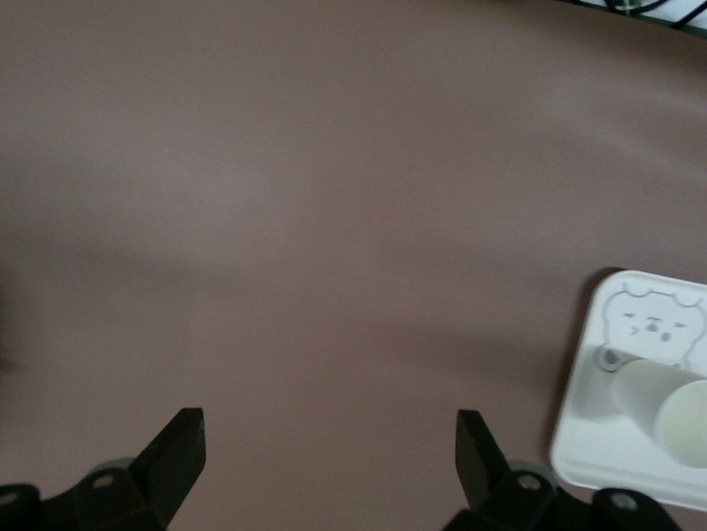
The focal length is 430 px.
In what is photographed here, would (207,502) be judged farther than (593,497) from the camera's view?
Yes

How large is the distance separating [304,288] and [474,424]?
0.989 ft

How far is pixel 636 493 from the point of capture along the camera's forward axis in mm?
96

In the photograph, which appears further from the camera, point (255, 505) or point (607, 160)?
point (255, 505)

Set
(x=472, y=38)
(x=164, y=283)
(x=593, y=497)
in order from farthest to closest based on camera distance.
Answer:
(x=164, y=283) → (x=472, y=38) → (x=593, y=497)

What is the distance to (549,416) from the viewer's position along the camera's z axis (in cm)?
43.2

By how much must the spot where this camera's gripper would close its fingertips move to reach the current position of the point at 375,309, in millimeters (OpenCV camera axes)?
(28, -24, 259)

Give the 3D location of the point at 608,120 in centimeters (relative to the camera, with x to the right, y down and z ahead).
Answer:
(23.7, -14.2, 40.0)

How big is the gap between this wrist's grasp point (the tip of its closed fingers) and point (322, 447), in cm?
30.1

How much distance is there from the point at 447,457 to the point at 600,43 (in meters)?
0.426

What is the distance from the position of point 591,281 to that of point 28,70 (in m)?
0.577

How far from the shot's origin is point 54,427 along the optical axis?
0.442m

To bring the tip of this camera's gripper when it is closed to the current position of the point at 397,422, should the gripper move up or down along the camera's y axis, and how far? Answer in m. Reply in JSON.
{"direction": "down", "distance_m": 0.092}

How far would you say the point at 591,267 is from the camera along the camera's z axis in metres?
0.415

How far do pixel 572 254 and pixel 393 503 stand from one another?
0.312m

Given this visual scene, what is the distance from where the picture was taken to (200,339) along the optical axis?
42.9cm

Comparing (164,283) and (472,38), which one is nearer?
(472,38)

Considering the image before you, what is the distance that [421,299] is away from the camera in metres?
0.421

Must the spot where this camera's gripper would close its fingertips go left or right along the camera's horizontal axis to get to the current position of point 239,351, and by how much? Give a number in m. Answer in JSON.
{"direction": "left", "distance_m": 0.108}

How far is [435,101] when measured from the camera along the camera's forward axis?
40.1 centimetres

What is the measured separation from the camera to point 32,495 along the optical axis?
0.099 metres

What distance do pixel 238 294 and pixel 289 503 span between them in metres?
0.227

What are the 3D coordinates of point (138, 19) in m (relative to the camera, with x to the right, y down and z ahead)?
(-0.204, -0.234, 0.396)

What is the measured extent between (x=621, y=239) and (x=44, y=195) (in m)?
0.564

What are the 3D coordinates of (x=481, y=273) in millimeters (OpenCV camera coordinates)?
(121, 3, 417)

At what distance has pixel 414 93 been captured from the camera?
0.400m

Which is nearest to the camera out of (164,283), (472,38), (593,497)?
(593,497)
